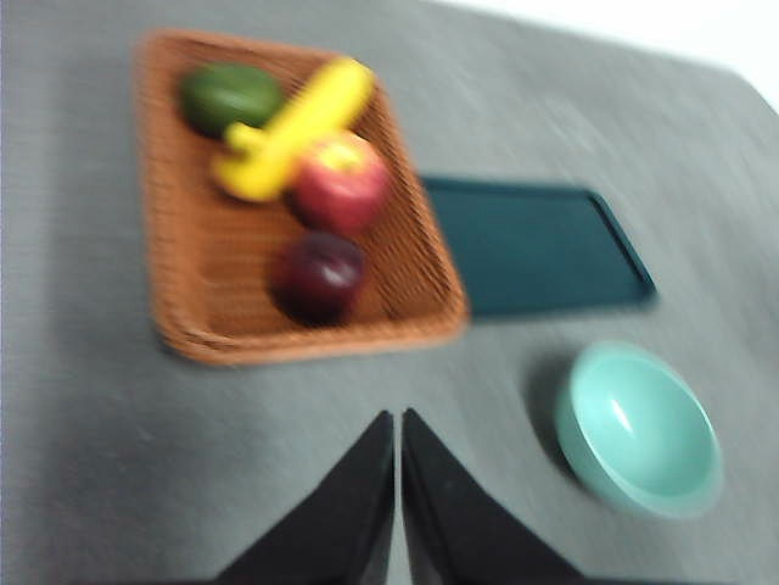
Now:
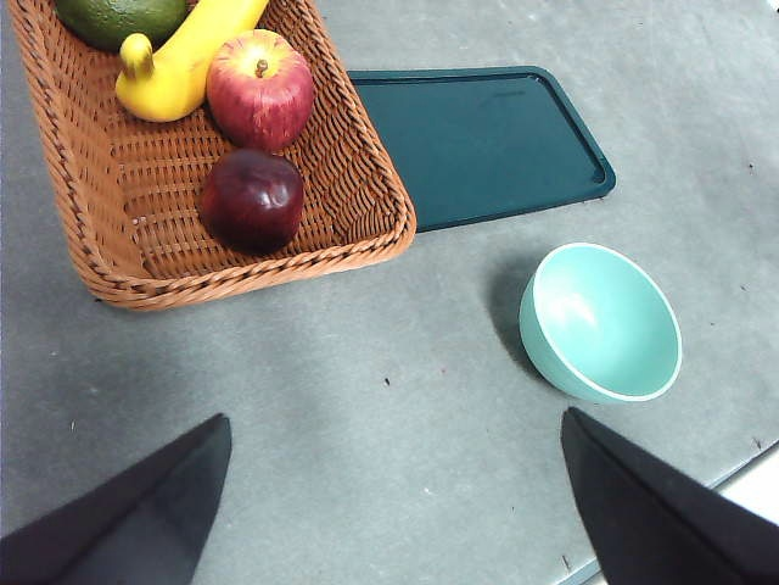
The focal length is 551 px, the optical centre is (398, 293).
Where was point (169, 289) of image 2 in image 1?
[234, 346]
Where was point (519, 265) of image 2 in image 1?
[559, 365]
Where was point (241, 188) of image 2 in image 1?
[310, 264]
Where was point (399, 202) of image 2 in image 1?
[450, 291]
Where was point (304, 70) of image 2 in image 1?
[378, 168]
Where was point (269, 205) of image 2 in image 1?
[333, 281]
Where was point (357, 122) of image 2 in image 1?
[418, 216]
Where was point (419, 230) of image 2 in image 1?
[466, 320]
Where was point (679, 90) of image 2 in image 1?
[722, 220]
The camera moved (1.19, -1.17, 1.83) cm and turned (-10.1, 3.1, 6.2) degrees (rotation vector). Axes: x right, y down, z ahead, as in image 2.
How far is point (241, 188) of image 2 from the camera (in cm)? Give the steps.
Same point in image 1: (310, 264)
Lens distortion: small
Without the rotation = (310, 264) rotated by (10.1, -3.1, -6.2) degrees = (269, 176)
Disparity in x = 269 - 241 = 28 px
Pixels from centre = 269 - 398 = -129 px
Depth = (focal length * move right - pixels from centre * move ahead) / disparity = (551 * 1.19 - (-129) * 1.83) / 28 = (655.69 - (-236.07)) / 28 = 891.76 / 28 = 31.8 cm
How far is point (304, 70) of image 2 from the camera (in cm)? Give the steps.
Same point in image 1: (378, 168)
Lens distortion: small
Without the rotation = (378, 168) rotated by (10.1, -3.1, -6.2) degrees = (326, 65)
Disparity in x = 326 - 304 = 22 px
Pixels from centre = 326 - 398 = -72 px
Depth = (focal length * move right - pixels from centre * move ahead) / disparity = (551 * 1.19 - (-72) * 1.83) / 22 = (655.69 - (-131.76)) / 22 = 787.45 / 22 = 35.8 cm
